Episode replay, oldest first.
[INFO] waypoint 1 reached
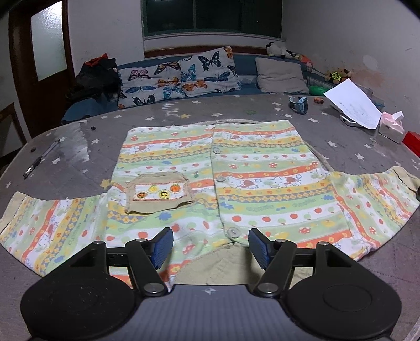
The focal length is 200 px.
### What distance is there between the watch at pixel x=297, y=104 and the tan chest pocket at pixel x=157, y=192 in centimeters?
A straight line from the watch at pixel x=297, y=104 to the tan chest pocket at pixel x=157, y=192 would be 43.3cm long.

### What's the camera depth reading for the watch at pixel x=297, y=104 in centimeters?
Relative to the camera, the watch at pixel x=297, y=104 sits at a depth of 45.7cm.

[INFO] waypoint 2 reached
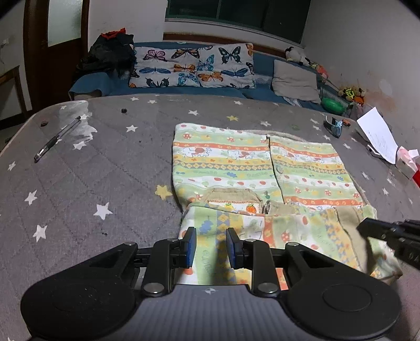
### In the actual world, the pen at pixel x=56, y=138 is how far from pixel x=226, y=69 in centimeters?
A string stretched from the pen at pixel x=56, y=138 to pixel x=226, y=69 would measure 172.6cm.

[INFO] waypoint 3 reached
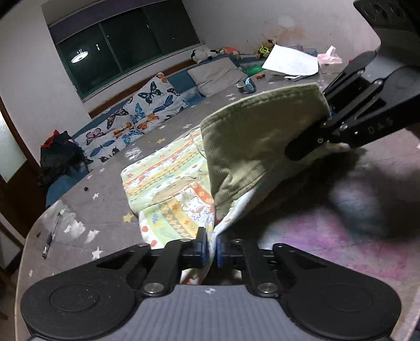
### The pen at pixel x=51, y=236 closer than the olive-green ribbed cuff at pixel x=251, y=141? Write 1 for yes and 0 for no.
0

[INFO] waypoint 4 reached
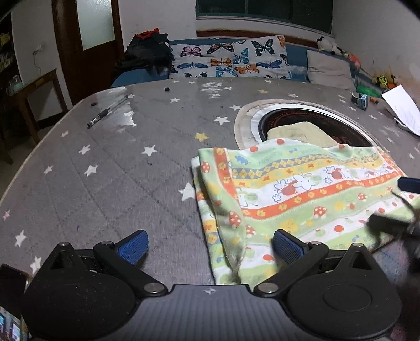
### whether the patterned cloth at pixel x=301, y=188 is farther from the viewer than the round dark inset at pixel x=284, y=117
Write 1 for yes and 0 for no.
0

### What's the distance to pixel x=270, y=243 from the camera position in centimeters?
Measured from the camera, pixel x=270, y=243 is 14.6cm away.

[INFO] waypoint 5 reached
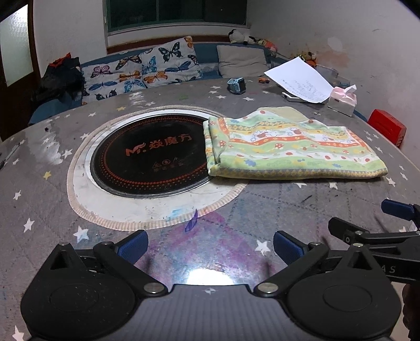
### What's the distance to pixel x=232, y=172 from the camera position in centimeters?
Pixel x=232, y=172 appears at a camera distance of 23.8cm.

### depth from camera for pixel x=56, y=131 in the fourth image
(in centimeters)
The camera is separated from pixel x=56, y=131 in the fourth image by 35.0cm.

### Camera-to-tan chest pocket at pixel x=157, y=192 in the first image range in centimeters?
The estimated depth of the tan chest pocket at pixel x=157, y=192 in the first image from the camera is 24.1cm.

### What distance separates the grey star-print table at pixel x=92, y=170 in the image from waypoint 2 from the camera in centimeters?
In camera coordinates, the grey star-print table at pixel x=92, y=170 in the image from waypoint 2 has a depth of 24.0cm.

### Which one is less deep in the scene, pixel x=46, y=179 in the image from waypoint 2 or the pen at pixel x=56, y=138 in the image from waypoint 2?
Between pixel x=46, y=179 in the image from waypoint 2 and the pen at pixel x=56, y=138 in the image from waypoint 2, the lens is nearest to pixel x=46, y=179 in the image from waypoint 2.

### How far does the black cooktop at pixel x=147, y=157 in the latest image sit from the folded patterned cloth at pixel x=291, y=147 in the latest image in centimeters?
The black cooktop at pixel x=147, y=157 in the latest image lies at a distance from the folded patterned cloth at pixel x=291, y=147 in the latest image of about 22.0cm.

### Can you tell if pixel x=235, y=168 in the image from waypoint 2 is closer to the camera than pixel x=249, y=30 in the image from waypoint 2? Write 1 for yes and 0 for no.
1

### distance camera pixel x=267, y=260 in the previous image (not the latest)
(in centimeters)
From where the picture was taken, pixel x=267, y=260 in the previous image (not the latest) is about 13.3cm away.

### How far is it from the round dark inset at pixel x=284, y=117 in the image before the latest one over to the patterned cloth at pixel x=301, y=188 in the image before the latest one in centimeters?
The round dark inset at pixel x=284, y=117 in the image before the latest one and the patterned cloth at pixel x=301, y=188 in the image before the latest one sit about 20.8cm from each other.

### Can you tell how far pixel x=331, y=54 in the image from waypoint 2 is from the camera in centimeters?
Relative to the camera, pixel x=331, y=54 in the image from waypoint 2 sits at a depth of 180.0cm.

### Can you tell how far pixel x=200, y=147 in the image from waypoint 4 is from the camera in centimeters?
The range from the camera to pixel x=200, y=147 in the image from waypoint 4 is 26.3cm.

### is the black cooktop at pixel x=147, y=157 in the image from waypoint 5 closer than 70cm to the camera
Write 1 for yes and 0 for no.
1

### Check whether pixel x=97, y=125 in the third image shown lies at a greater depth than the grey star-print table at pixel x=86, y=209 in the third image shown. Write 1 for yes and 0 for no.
1

